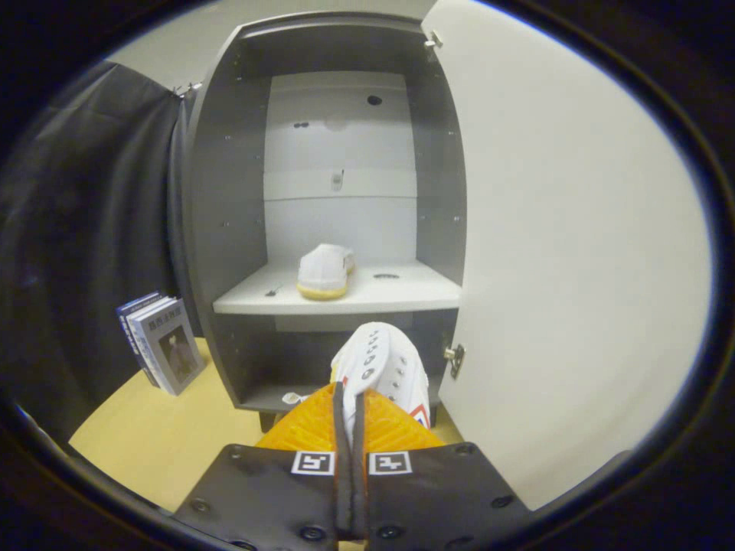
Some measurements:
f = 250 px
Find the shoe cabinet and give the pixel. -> [223, 229]
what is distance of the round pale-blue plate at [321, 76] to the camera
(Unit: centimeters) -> Not found.
